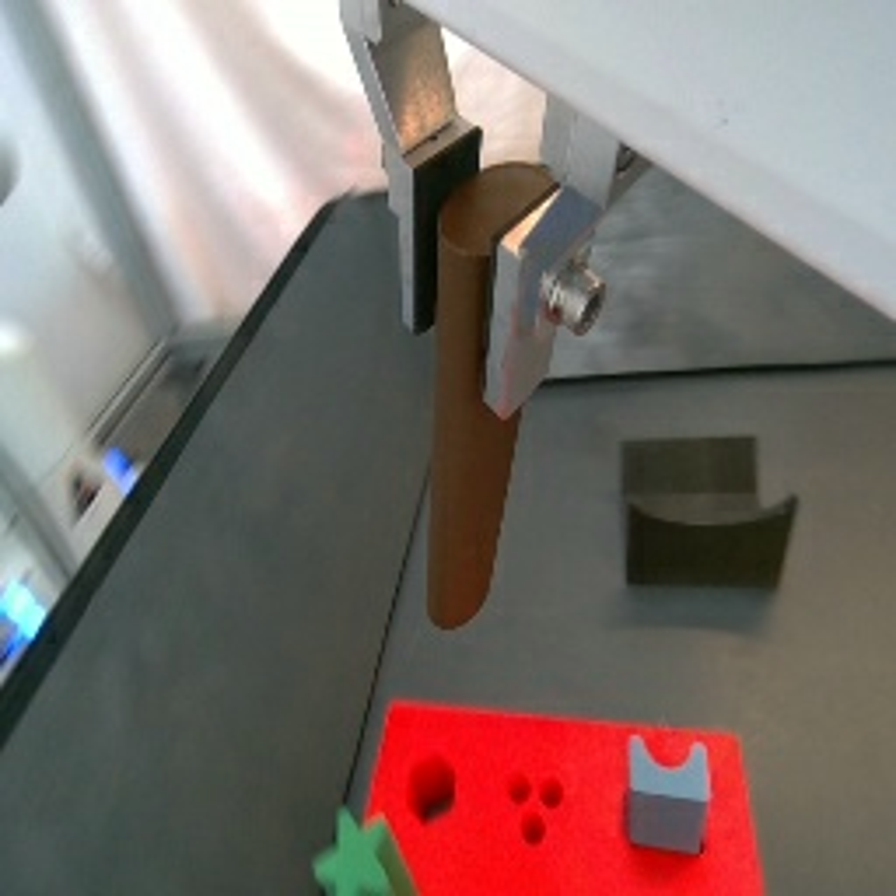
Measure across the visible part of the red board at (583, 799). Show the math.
Physical span: about 22.8 cm
Edges: (372, 799), (747, 799)
Span in the image = 747 - 372 = 375 px
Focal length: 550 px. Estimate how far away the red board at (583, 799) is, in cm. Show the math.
Distance from the camera = focal length * physical span / span in the image = 550 * 22.8 / 375 = 33.4 cm
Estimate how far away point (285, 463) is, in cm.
49.3
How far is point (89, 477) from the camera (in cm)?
53.6
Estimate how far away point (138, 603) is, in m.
0.372
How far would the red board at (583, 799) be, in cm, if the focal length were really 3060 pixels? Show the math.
Distance from the camera = focal length * physical span / span in the image = 3060 * 22.8 / 375 = 186.0 cm
